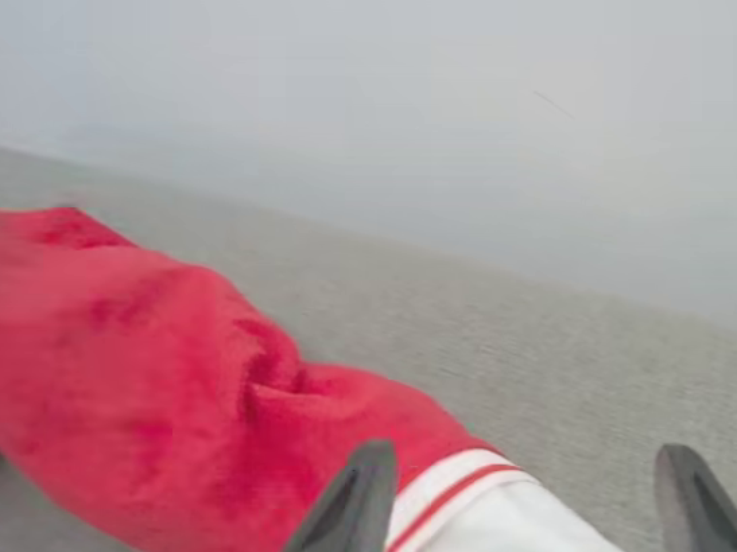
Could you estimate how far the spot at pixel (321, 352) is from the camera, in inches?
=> ~13.0 inches
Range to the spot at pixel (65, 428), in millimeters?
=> ~236 millimeters
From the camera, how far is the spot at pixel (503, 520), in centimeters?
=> ~19.9 centimeters
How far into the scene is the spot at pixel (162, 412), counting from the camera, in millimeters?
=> ~239 millimeters
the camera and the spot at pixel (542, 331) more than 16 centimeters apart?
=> yes
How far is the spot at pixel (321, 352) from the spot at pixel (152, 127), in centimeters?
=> ~56.2 centimeters
